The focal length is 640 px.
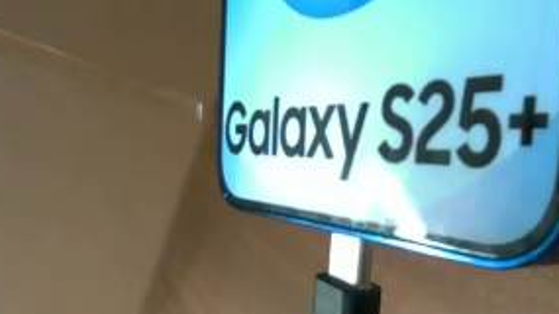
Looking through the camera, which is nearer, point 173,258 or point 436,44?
point 436,44

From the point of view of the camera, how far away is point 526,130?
0.201ft

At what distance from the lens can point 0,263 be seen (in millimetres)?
830

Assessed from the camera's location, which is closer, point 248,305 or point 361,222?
point 361,222

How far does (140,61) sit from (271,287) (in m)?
0.381

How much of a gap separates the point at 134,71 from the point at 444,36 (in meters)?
0.809

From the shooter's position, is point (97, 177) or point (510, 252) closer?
point (510, 252)

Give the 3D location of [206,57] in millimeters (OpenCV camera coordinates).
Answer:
(-93, -129, 877)

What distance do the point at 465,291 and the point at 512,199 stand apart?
0.359m

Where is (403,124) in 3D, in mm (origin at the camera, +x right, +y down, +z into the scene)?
(15, -4, 75)

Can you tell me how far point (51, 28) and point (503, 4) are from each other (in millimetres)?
811

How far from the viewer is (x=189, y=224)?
2.737ft

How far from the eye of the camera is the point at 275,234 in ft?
2.082

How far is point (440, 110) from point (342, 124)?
1.7cm

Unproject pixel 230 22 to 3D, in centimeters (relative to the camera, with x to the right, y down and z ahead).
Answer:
(-0.8, -2.2, 11.1)

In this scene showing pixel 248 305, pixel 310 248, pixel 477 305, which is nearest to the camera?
pixel 477 305

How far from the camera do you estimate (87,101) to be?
2.742 feet

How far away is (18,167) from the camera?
81.9 centimetres

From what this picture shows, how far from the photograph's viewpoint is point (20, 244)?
32.87 inches

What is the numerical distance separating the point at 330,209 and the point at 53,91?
2.597 ft

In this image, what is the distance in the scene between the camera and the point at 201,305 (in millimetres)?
735

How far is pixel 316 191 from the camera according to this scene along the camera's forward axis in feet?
0.287

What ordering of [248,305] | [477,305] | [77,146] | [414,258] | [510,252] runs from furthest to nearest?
[77,146] → [248,305] → [414,258] → [477,305] → [510,252]
